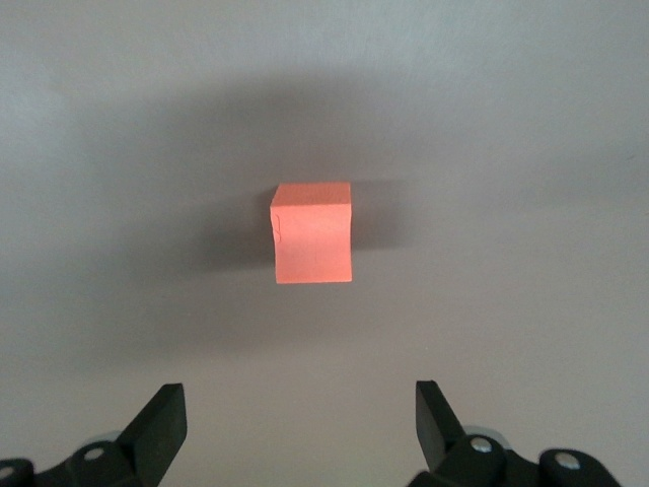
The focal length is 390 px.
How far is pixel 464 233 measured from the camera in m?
0.355

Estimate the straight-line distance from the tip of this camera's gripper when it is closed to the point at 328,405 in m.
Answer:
0.309

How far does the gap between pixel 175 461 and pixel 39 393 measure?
18.1cm

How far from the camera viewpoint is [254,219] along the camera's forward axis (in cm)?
35.6

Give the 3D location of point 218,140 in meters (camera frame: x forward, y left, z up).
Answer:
(0.326, 0.090, 0.087)

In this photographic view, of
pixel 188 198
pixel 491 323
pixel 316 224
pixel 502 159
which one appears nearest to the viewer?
pixel 316 224

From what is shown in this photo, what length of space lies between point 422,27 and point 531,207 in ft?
0.580

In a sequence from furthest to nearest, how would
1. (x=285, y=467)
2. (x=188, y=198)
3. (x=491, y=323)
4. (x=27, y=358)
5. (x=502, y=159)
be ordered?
(x=285, y=467), (x=27, y=358), (x=491, y=323), (x=188, y=198), (x=502, y=159)

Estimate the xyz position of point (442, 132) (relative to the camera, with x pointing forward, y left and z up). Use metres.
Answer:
(0.319, -0.094, 0.092)

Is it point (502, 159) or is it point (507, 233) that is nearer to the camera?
point (502, 159)

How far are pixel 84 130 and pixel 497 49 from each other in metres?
0.336

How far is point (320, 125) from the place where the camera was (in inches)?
12.58

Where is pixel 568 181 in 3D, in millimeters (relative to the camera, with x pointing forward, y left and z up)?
(332, -206, 55)

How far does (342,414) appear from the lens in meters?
0.452

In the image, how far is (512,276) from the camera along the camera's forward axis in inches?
14.64

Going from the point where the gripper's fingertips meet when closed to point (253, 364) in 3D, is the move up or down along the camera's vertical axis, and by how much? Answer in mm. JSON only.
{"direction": "down", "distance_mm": 70}

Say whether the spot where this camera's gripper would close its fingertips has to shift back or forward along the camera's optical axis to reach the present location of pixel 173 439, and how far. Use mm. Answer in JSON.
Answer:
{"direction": "back", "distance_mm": 27}

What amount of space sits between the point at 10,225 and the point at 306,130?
0.959 feet

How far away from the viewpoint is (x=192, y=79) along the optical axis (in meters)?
0.307

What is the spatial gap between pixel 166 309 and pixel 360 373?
0.704 feet

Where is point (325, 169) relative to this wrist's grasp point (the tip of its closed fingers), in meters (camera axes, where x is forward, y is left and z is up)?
(0.172, -0.009, 0.124)

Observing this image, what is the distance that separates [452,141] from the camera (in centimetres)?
32.1

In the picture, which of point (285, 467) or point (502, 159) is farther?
point (285, 467)

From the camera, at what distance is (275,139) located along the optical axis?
0.325 m

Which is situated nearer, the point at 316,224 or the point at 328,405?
the point at 316,224

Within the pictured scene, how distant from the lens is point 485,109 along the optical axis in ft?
1.018

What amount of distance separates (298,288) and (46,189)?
0.803ft
